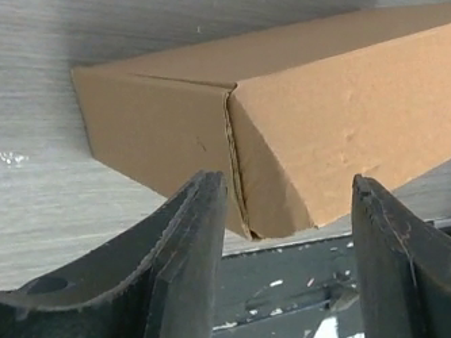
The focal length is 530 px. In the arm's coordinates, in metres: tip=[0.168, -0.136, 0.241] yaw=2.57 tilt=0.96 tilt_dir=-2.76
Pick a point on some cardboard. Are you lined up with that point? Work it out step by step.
Cardboard: at (381, 92)
Where the gripper would land if it went straight down: (50, 109)
Error right in the image ≈ 0.077 m
Error up in the image ≈ 0.020 m
Image right, in the arm's axes = (cos(yaw), sin(yaw)) = (cos(2.57), sin(2.57)) = (-0.841, 0.541)
Image up, in the arm's axes = (-sin(yaw), cos(yaw)) = (-0.541, -0.841)
Move = error right × image right + error up × image up = 0.077 × (-0.841, 0.541) + 0.020 × (-0.541, -0.841) = (-0.076, 0.025) m
New position = tip + move = (0.168, -0.136) + (-0.076, 0.025) = (0.092, -0.111) m
Distance to move = √((-0.076)² + 0.025²) = 0.080 m
Lined up (within 0.02 m)? 0.080 ≥ 0.02, so no
